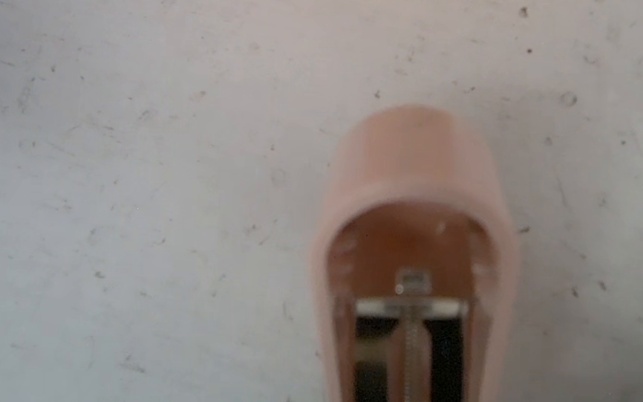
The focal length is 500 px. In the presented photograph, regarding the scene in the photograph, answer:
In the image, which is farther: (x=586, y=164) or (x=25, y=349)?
(x=25, y=349)

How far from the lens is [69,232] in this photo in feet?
0.437

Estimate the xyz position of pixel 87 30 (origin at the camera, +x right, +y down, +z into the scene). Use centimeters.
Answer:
(-6.0, -4.3, 14.4)

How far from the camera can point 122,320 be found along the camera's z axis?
126 mm

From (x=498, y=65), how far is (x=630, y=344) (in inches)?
2.66

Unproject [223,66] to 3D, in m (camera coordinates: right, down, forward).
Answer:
(-0.024, -0.033, 0.134)

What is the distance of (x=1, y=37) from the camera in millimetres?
149

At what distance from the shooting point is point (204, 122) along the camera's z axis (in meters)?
0.132

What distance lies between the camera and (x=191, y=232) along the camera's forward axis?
0.416 ft

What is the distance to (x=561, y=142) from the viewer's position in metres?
0.112

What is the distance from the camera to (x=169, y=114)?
0.441ft

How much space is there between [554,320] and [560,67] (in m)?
0.057

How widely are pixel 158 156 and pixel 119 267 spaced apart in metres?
0.026

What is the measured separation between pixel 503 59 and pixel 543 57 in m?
0.010

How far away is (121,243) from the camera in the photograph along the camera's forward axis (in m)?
0.130

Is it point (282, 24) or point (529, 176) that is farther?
point (282, 24)

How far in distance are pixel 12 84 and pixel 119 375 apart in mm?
77

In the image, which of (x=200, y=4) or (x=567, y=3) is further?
(x=200, y=4)

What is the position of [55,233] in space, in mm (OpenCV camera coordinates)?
(-62, 7, 134)

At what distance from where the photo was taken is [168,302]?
0.124 meters
